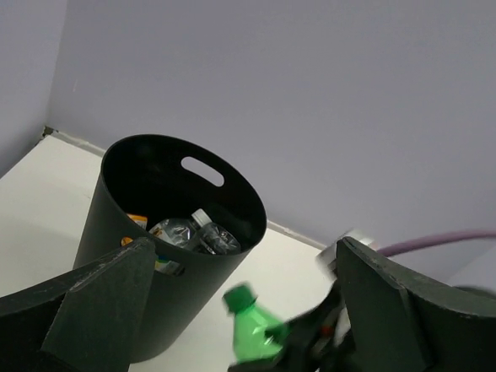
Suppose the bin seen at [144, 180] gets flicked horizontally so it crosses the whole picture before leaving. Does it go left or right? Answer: right
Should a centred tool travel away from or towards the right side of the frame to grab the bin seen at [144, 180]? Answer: away from
